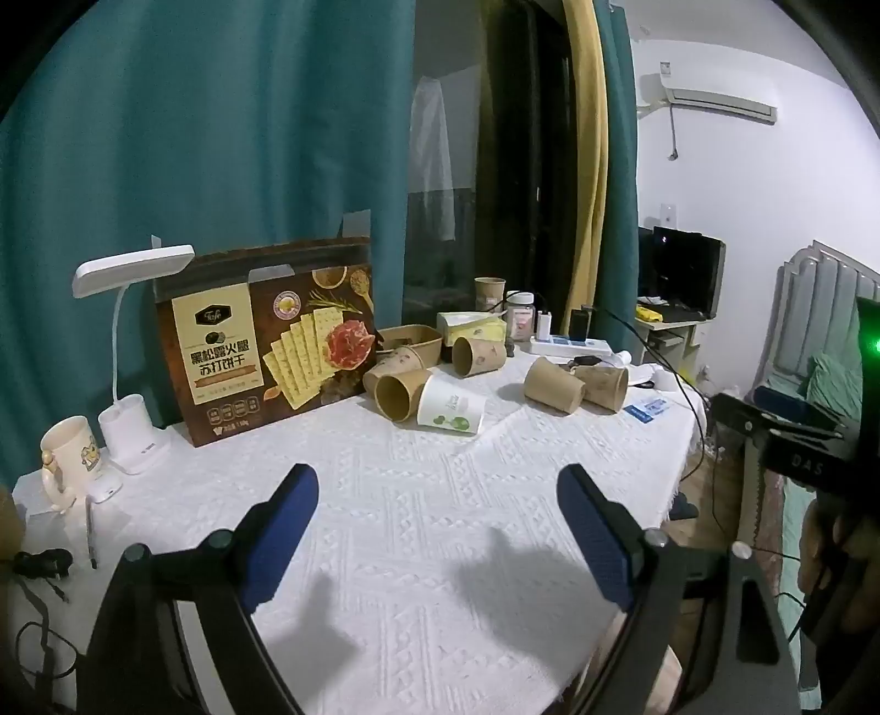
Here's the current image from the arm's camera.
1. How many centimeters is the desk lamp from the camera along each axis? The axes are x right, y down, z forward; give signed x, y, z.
(-28.8, -11.9, 25.5)
